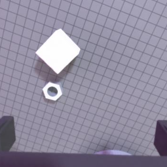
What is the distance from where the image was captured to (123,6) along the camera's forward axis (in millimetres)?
196

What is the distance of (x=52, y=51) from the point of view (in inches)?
7.27

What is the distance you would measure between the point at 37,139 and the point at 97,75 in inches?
4.60

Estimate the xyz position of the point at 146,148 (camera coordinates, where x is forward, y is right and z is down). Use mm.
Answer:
(249, 80, 82)

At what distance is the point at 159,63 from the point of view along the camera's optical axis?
8.37 inches

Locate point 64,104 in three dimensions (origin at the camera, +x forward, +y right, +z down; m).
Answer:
(0.234, -0.023, 0.025)

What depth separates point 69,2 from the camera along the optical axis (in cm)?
19.7

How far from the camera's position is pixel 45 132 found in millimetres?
248

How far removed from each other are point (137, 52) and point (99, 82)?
5.2 cm

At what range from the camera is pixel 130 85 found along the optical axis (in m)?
0.222

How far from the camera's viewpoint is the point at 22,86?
229mm

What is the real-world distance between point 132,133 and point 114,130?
0.023 metres

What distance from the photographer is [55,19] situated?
0.203m

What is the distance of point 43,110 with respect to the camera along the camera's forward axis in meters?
0.239

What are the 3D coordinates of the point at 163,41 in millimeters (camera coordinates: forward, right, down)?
(205, 82, -43)
